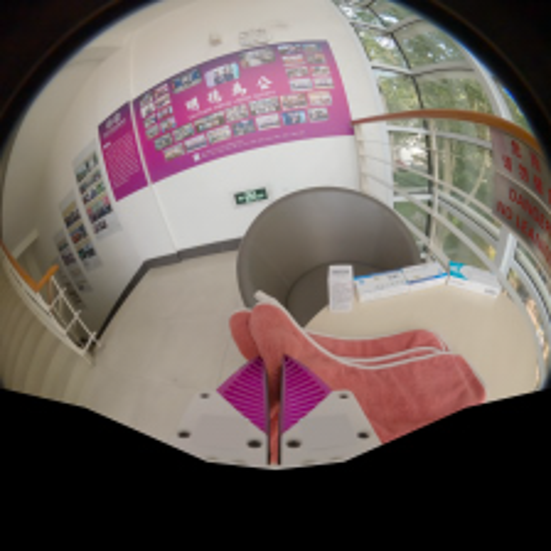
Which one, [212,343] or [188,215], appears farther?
[188,215]

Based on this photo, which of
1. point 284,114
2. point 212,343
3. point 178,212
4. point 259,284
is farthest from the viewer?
point 178,212

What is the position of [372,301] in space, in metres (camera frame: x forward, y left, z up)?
(0.383, -0.186, -0.051)

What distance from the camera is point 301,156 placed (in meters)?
1.844

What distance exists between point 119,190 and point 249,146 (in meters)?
1.734

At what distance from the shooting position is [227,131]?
67.46 inches

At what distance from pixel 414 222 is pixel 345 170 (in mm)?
1124

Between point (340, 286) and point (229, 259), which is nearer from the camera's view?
point (340, 286)

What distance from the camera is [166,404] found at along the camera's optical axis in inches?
39.37

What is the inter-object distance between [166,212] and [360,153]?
220.8 centimetres

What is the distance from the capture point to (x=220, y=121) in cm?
164.8

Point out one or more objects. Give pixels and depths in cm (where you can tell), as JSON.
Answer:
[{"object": "pink towel", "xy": [333, 352]}, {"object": "glass railing", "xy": [443, 153]}, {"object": "white box", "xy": [407, 286], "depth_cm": 37.1}]

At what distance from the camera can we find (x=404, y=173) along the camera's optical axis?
1.892 metres

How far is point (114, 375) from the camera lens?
1210 millimetres

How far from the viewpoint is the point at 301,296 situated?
90.1cm

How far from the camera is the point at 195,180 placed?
203.1 centimetres

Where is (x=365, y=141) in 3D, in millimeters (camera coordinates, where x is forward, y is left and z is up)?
(1471, -769, 1146)

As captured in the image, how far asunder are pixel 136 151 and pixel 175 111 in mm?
653
